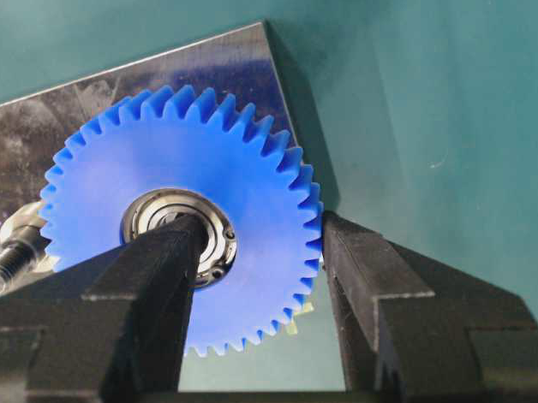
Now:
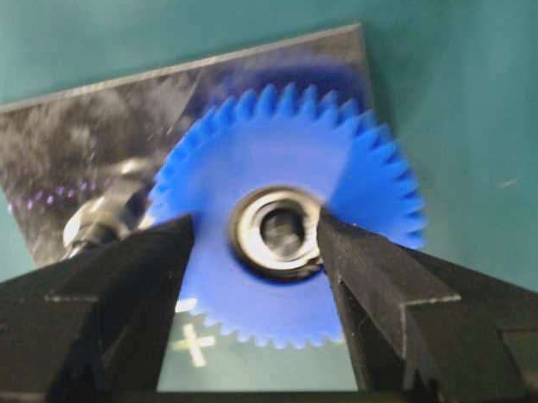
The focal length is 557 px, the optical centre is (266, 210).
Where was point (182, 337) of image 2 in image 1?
hidden
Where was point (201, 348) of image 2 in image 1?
hidden
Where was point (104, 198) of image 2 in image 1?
[39, 203]
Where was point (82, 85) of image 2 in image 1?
[19, 98]
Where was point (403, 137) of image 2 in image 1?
[327, 128]
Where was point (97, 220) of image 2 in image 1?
[32, 222]
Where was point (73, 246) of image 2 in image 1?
[4, 247]
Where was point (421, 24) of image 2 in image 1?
[330, 18]
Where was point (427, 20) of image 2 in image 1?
[335, 14]
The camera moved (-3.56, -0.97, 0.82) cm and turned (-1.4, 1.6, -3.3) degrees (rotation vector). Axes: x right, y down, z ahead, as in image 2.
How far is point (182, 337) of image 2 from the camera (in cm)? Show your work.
Match in image 1: hidden, so can't triangulate
Depth by eye ≈ 28.0 cm
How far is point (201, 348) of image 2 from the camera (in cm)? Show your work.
Match in image 1: hidden, so can't triangulate
Depth by eye ≈ 28.2 cm
